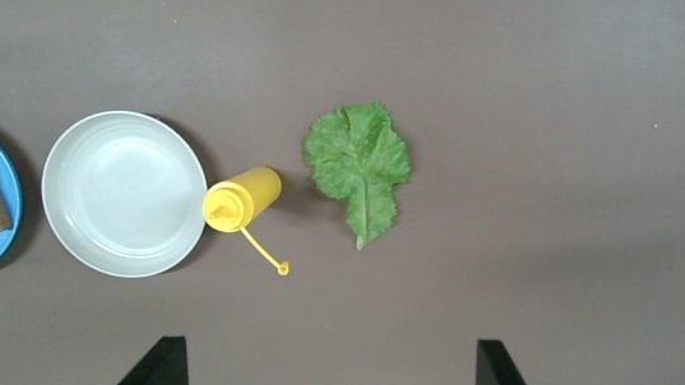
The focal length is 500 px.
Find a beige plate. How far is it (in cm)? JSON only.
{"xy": [124, 194], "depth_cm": 59.4}
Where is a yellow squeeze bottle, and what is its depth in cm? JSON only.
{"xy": [241, 202], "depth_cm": 44.7}
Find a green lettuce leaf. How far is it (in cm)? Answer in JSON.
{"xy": [359, 165], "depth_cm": 56.8}
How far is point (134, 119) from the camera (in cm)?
56.8
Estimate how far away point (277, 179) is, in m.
0.576
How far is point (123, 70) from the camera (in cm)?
57.9
